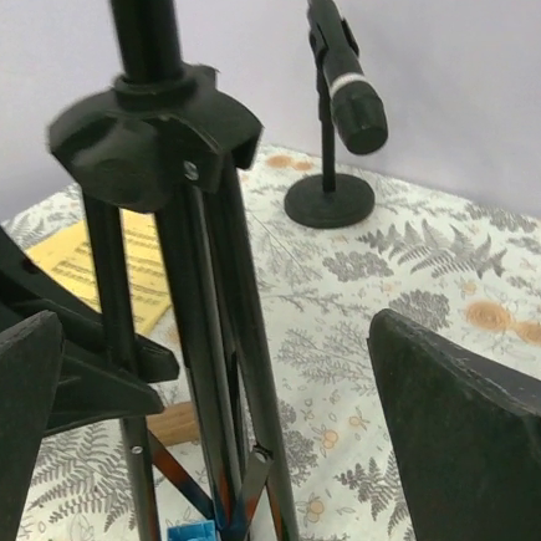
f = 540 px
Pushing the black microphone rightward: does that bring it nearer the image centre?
no
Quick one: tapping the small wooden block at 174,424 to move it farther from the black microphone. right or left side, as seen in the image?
right
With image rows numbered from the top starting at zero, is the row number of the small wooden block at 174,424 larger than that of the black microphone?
yes
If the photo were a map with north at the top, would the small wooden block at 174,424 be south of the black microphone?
yes
